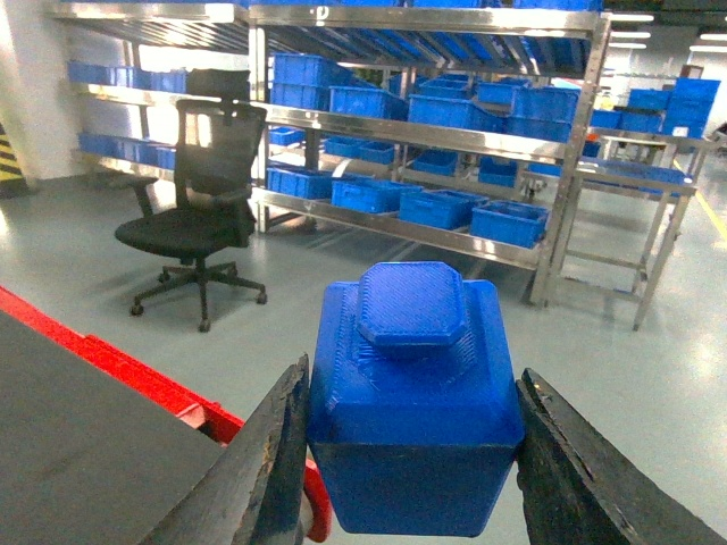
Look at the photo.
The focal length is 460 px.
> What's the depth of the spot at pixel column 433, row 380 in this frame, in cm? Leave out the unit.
8.7
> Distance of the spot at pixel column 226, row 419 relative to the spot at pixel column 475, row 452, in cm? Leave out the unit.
44.7
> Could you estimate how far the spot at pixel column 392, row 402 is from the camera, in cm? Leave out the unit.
8.6
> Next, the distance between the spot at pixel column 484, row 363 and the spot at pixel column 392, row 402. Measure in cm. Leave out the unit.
2.0
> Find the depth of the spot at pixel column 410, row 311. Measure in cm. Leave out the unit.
8.7
